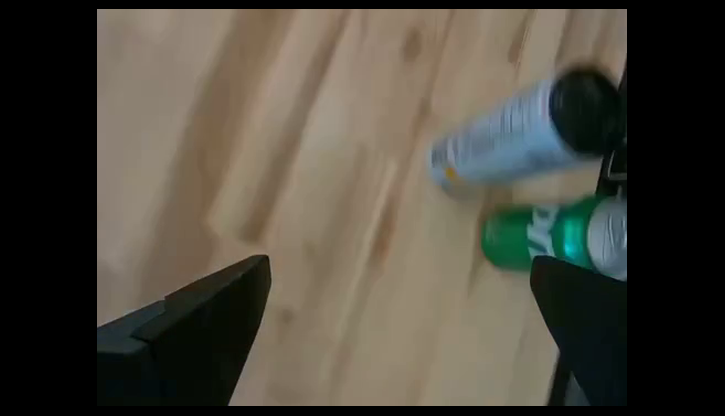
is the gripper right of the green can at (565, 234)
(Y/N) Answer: N
